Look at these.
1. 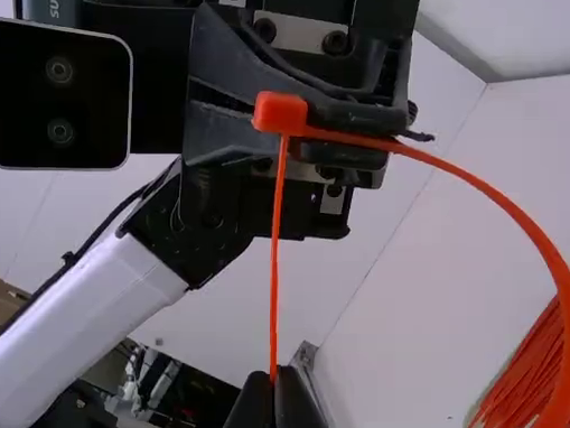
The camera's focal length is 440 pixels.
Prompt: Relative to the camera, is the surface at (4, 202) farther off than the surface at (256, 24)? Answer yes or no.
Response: yes

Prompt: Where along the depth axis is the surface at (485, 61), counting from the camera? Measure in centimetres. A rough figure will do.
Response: 84 cm

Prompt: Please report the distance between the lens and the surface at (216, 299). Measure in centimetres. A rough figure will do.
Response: 85 cm

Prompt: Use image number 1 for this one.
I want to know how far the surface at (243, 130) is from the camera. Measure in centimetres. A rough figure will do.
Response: 10 cm

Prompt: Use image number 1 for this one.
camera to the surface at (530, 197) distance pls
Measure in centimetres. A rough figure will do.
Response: 61 cm

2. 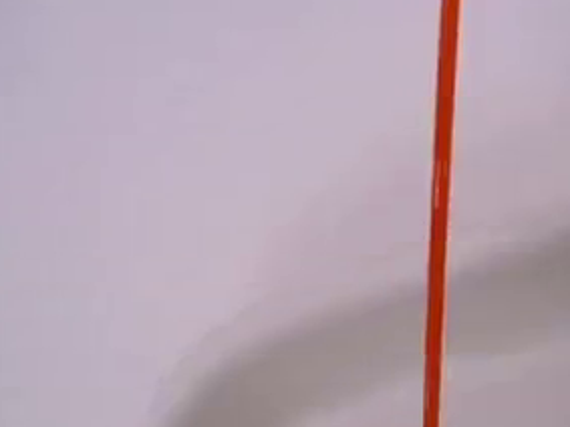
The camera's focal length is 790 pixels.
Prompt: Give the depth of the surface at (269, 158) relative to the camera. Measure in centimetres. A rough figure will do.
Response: 28 cm

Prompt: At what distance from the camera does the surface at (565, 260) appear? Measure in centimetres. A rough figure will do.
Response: 18 cm

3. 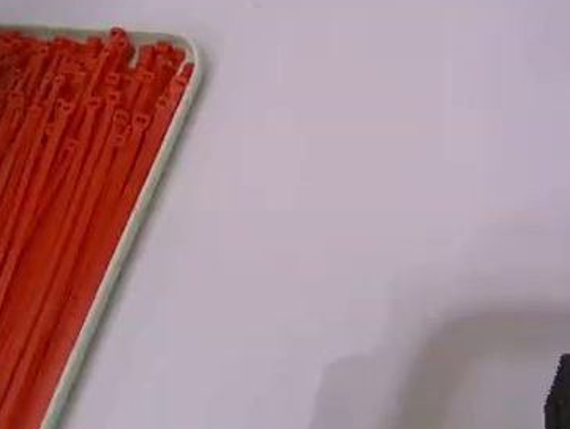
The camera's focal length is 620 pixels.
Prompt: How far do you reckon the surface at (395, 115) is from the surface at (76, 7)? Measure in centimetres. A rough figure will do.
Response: 27 cm

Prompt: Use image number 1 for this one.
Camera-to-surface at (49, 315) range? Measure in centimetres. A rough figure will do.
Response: 26 cm

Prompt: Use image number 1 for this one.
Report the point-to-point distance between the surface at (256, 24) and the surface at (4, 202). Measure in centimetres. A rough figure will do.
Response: 80 cm

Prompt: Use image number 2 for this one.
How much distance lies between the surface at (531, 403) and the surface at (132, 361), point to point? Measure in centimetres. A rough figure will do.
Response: 14 cm

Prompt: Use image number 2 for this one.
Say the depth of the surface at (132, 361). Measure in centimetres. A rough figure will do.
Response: 28 cm

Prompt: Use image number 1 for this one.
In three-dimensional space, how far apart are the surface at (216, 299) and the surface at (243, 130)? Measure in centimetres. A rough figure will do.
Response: 78 cm

